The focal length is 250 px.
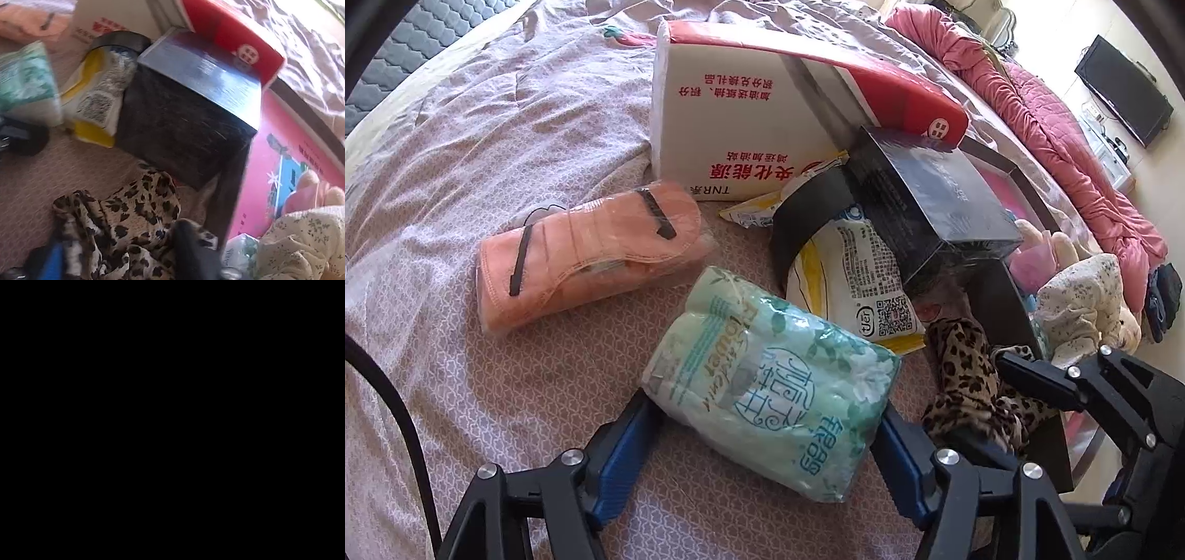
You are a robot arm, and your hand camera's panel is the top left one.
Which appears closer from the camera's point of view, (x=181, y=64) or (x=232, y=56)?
(x=181, y=64)

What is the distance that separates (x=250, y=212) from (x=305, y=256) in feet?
0.251

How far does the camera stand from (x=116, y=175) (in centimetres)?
15.0

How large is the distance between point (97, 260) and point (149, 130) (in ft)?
0.270

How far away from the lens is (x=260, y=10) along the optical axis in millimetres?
491

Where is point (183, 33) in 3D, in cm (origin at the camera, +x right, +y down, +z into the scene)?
(1.0, -7.6, 16.4)

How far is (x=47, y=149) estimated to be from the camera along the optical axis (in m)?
0.133

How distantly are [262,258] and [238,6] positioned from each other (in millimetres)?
482

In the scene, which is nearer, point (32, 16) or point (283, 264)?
point (283, 264)

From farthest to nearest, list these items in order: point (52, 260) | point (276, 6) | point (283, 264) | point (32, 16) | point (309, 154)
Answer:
1. point (276, 6)
2. point (309, 154)
3. point (32, 16)
4. point (283, 264)
5. point (52, 260)

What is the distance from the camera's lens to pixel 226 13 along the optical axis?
0.548 ft

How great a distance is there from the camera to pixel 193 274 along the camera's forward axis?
8.2cm

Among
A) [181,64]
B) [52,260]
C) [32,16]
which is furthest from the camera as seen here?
[32,16]

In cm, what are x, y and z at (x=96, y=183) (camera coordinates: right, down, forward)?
(-4.5, 2.6, 13.9)

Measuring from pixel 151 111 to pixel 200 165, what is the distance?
4.7 cm

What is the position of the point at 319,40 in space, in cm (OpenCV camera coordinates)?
(49.0, -32.4, 64.6)

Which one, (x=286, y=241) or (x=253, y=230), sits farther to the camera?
(x=253, y=230)

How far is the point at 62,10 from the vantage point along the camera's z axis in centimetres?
21.5

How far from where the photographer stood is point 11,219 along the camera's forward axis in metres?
0.102

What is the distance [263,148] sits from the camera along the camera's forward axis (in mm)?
215

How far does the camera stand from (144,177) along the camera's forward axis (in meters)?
0.128

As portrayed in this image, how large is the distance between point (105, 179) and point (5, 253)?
7.4 cm

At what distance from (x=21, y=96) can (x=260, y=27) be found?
192mm
